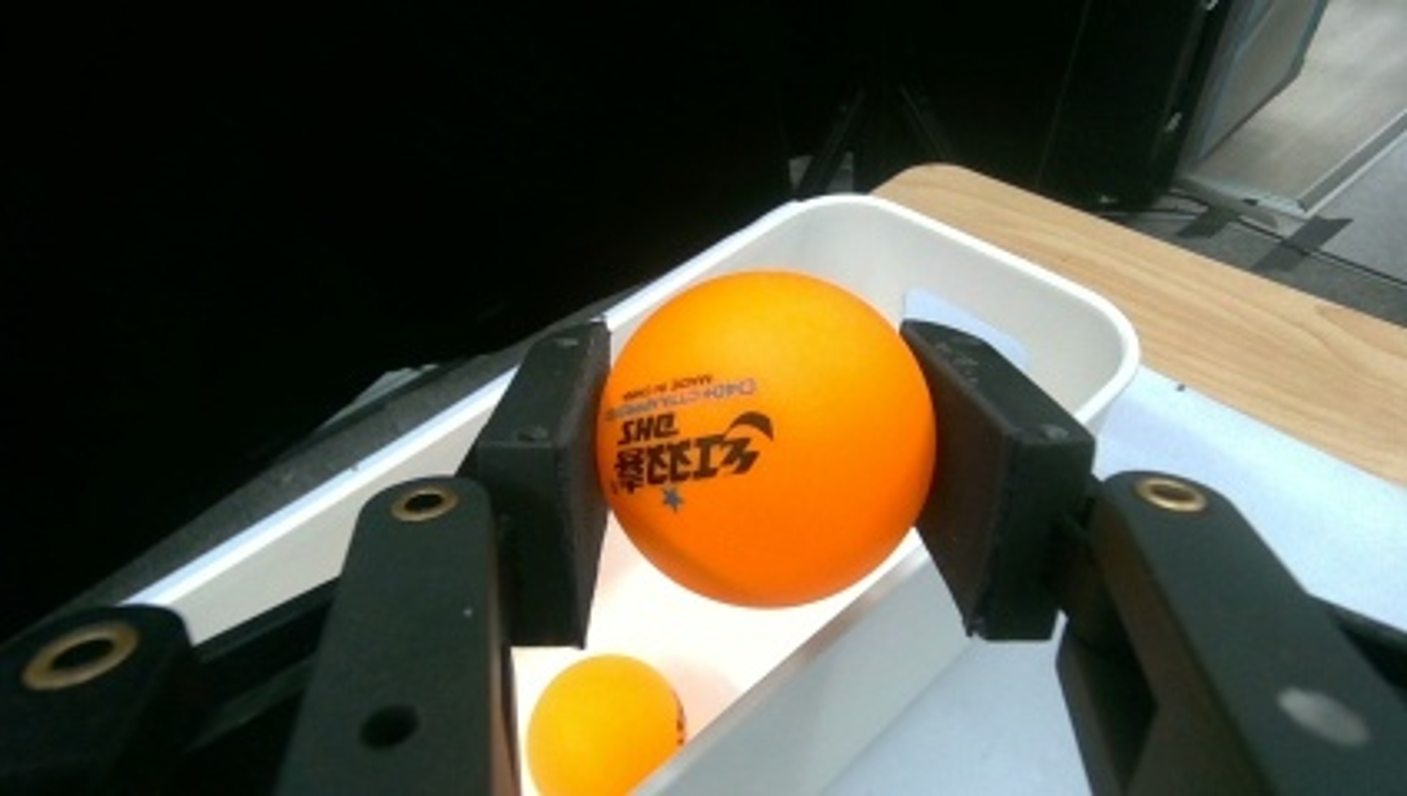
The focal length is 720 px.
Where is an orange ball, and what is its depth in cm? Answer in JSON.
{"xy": [768, 426], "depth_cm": 7.6}
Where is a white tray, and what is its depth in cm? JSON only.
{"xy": [794, 678], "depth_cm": 11.7}
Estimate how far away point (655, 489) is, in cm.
7.9
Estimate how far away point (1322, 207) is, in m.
1.331
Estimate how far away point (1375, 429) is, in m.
0.258
